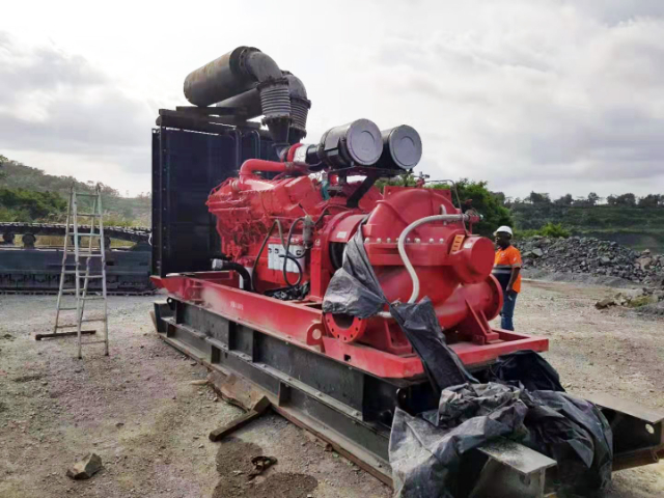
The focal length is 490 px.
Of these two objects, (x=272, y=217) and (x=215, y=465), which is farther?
(x=272, y=217)

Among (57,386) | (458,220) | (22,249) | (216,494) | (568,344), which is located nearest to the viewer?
(216,494)

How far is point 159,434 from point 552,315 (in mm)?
7623

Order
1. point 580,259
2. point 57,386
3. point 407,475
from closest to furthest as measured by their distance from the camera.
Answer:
1. point 407,475
2. point 57,386
3. point 580,259

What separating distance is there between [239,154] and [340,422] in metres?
4.89

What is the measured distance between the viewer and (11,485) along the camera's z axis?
310 centimetres

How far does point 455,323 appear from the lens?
145 inches

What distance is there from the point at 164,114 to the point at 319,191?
3.33m

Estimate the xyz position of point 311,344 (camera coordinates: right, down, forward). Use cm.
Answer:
(-15, 71, 362)

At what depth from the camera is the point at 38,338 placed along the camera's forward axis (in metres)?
6.46

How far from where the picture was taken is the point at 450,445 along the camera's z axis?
2.39 metres

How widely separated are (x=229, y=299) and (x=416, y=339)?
2728 mm

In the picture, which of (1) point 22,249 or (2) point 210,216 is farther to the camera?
(1) point 22,249

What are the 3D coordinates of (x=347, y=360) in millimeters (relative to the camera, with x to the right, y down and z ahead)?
(103, 766, 3371)

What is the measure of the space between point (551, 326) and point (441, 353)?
19.7 ft

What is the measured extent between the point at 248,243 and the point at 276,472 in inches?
119

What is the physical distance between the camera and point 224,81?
22.3 feet

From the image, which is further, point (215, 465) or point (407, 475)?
point (215, 465)

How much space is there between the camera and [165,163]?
700 cm

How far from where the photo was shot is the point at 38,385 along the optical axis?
15.9 ft

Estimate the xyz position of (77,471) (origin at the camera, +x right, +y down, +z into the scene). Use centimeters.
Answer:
(-165, 145, 319)

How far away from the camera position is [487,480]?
2.38m

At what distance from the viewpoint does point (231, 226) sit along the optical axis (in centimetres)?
603
